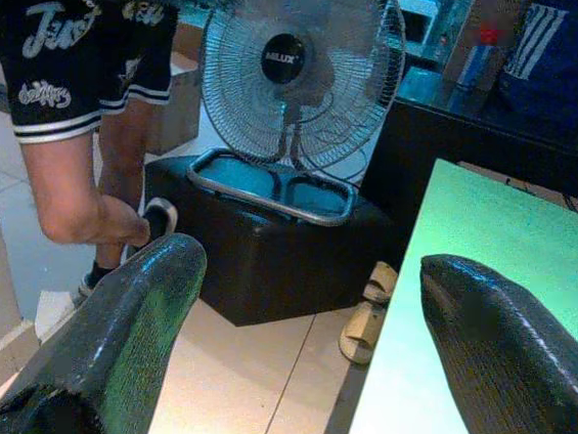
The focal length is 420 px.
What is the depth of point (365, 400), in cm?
31.2
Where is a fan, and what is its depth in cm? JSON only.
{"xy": [303, 56], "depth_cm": 77.4}
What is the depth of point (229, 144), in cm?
94.7
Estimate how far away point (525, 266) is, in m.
0.51
